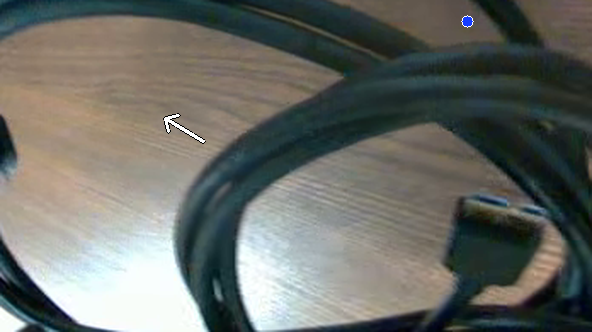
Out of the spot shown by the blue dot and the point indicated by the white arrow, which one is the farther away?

The point indicated by the white arrow

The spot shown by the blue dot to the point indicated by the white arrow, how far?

Approximately 17.9 cm

